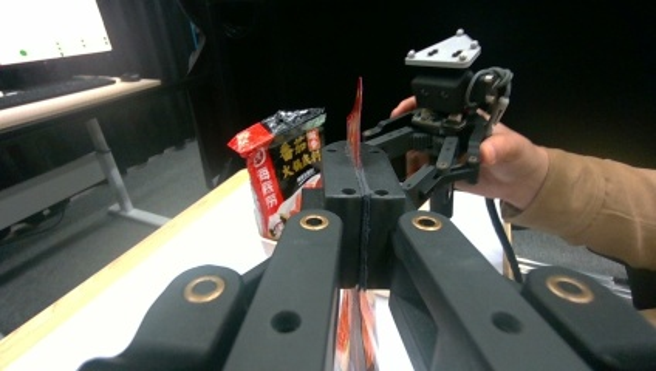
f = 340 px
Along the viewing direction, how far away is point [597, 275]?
135.6 cm
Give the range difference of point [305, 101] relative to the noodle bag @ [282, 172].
101.2 cm
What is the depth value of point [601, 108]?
94.8 cm
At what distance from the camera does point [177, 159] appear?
251.9 cm
